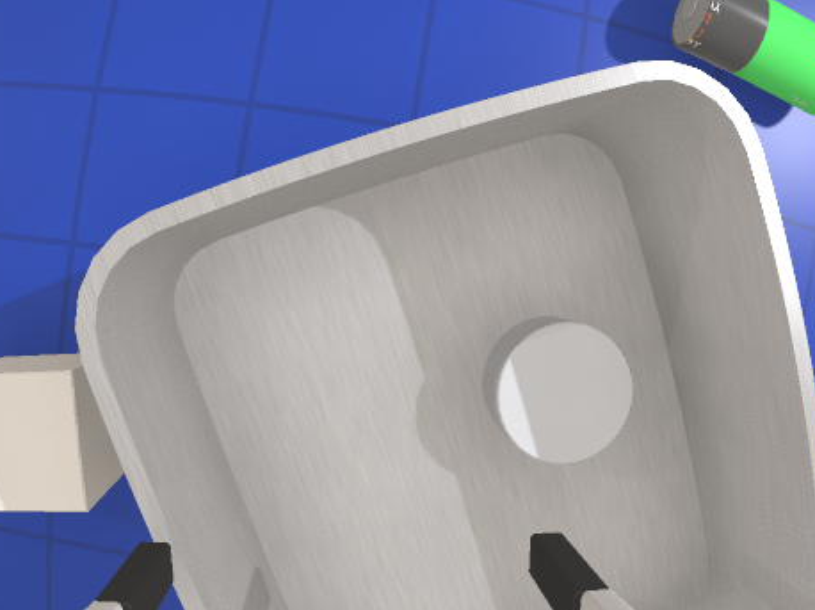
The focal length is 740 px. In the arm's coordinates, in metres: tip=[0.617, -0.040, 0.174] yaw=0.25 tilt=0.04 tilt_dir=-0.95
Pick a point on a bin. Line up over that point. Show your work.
Bin: pixel (392, 456)
Where the gripper would land: (344, 461)
Offset right in the image ≈ 0.016 m
Offset up in the image ≈ 0.002 m
Image right, in the arm's axes = (cos(yaw), sin(yaw)) = (cos(0.25), sin(0.25)) = (0.969, 0.247)
Image up, in the arm's axes = (-sin(yaw), cos(yaw)) = (-0.247, 0.969)
Move = offset right · image right + offset up · image up = 0.016 · (0.969, 0.247) + 0.002 · (-0.247, 0.969) = (0.015, 0.006) m
Target = tip + move = (0.617, -0.040) + (0.015, 0.006) = (0.632, -0.034) m
Distance to move = √(0.015² + 0.006²) = 0.016 m
Lined up already (within 0.02 m)? 0.016 < 0.02, so yes
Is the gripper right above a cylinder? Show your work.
Cylinder: pixel (557, 388)
Where the gripper would land: (344, 461)
Offset right in the image ≈ 0.067 m
Offset up in the image ≈ 0.028 m
Image right, in the arm's axes = (cos(yaw), sin(yaw)) = (cos(0.25), sin(0.25)) = (0.969, 0.247)
Image up, in the arm's axes = (-sin(yaw), cos(yaw)) = (-0.247, 0.969)
Move = offset right · image right + offset up · image up = 0.067 · (0.969, 0.247) + 0.028 · (-0.247, 0.969) = (0.058, 0.044) m
Target = tip + move = (0.617, -0.040) + (0.058, 0.044) = (0.675, 0.004) m
Distance to move = √(0.058² + 0.044²) = 0.073 m
Lined up (within 0.02 m)? 0.073 ≥ 0.02, so no
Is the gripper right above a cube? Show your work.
Cube: pixel (31, 436)
Where the gripper would land: (344, 461)
Offset right in the image ≈ -0.095 m
Offset up in the image ≈ 0.021 m
Image right, in the arm's axes = (cos(yaw), sin(yaw)) = (cos(0.25), sin(0.25)) = (0.969, 0.247)
Image up, in the arm's axes = (-sin(yaw), cos(yaw)) = (-0.247, 0.969)
Move = offset right · image right + offset up · image up = -0.095 · (0.969, 0.247) + 0.021 · (-0.247, 0.969) = (-0.097, -0.003) m
Target = tip + move = (0.617, -0.040) + (-0.097, -0.003) = (0.520, -0.043) m
Distance to move = √((-0.097)² + (-0.003)²) = 0.097 m
Lined up (within 0.02 m)? 0.097 ≥ 0.02, so no
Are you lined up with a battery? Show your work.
Battery: pixel (760, 41)
Where the gripper would land: (344, 461)
Offset right in the image ≈ 0.143 m
Offset up in the image ≈ 0.146 m
Image right, in the arm's axes = (cos(yaw), sin(yaw)) = (cos(0.25), sin(0.25)) = (0.969, 0.247)
Image up, in the arm's axes = (-sin(yaw), cos(yaw)) = (-0.247, 0.969)
Move = offset right · image right + offset up · image up = 0.143 · (0.969, 0.247) + 0.146 · (-0.247, 0.969) = (0.103, 0.177) m
Target = tip + move = (0.617, -0.040) + (0.103, 0.177) = (0.720, 0.137) m
Distance to move = √(0.103² + 0.177²) = 0.205 m
Lined up (within 0.02 m)? 0.205 ≥ 0.02, so no
